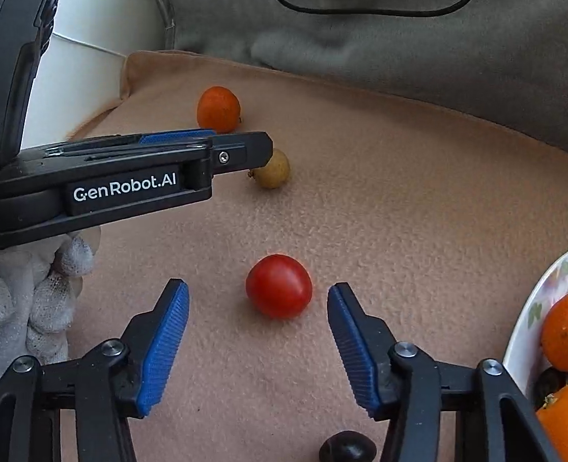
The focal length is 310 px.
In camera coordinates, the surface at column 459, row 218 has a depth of 0.175 m.
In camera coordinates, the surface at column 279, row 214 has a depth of 0.199 m.
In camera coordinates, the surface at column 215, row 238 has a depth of 0.195 m.
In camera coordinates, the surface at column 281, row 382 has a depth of 0.141 m.
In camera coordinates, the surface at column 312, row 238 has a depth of 0.185 m.
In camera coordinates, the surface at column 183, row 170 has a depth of 0.103 m.
